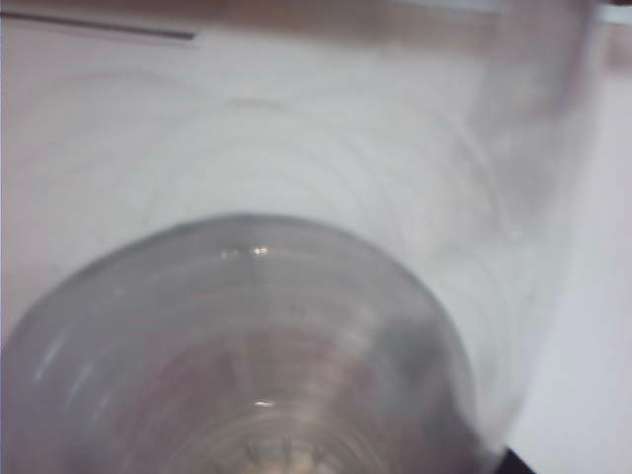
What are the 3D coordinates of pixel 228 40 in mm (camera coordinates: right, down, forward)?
(-91, -189, 439)

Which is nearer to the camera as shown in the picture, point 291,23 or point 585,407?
point 585,407

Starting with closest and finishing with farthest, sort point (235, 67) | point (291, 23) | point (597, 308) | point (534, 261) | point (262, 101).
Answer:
point (597, 308) → point (534, 261) → point (262, 101) → point (235, 67) → point (291, 23)

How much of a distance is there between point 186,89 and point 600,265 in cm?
32.5

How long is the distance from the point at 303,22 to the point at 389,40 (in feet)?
0.314

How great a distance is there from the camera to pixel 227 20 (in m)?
0.473

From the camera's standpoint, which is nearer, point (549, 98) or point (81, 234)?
point (81, 234)

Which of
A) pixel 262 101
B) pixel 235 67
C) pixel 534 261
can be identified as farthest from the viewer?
pixel 235 67

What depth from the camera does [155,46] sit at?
16.87 inches

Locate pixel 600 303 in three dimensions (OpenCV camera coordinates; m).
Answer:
(0.142, 0.035, 0.230)

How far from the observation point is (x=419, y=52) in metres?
0.426

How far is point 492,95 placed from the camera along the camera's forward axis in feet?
1.223

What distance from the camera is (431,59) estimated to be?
41.6 centimetres

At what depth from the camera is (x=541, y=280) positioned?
0.786ft

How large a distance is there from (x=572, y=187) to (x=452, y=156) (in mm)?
78

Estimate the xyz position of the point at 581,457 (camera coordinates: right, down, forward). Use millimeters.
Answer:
(103, 88, 178)

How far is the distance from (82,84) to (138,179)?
0.145 meters

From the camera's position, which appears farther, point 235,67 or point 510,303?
point 235,67

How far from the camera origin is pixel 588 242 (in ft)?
0.851

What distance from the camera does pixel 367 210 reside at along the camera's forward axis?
0.997ft

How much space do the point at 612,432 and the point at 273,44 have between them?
0.400 meters

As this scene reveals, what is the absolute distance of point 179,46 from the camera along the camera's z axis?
429mm

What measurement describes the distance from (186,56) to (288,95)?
0.387ft
